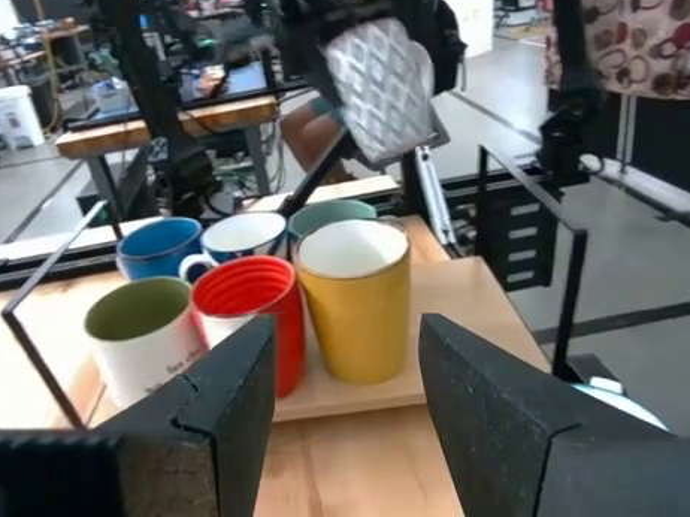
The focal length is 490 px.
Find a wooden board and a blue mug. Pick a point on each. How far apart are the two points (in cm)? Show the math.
Wooden board: pixel (79, 144), depth ≈ 170.4 cm
Blue mug: pixel (147, 242), depth ≈ 51.2 cm
Gap across the image ≈ 74.4 cm
Depth gap = 170.4 - 51.2 = 119.2 cm
Distance = √(gap across the image² + depth gap²) = √(74.4² + 119.2²) = 140.5 cm
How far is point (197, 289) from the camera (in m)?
0.398
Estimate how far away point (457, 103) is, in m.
4.198
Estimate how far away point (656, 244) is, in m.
2.109
